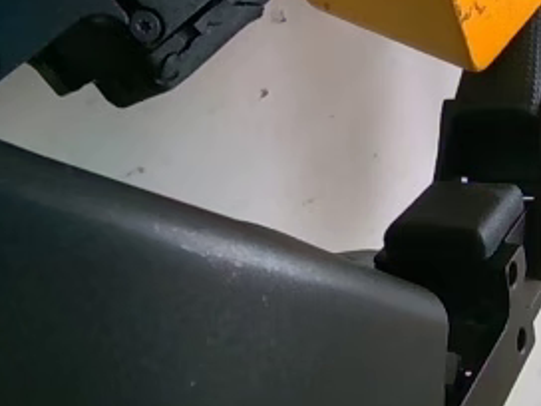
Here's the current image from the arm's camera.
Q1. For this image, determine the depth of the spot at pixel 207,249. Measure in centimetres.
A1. approximately 7 centimetres

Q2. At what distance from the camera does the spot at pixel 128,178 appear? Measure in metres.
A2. approximately 0.24 metres

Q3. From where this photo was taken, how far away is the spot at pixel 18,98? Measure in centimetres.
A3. approximately 21 centimetres

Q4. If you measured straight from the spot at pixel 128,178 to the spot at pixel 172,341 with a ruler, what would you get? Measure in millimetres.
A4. approximately 177 millimetres

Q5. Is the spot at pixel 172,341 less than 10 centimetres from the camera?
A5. yep

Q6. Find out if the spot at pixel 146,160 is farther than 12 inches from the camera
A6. nope

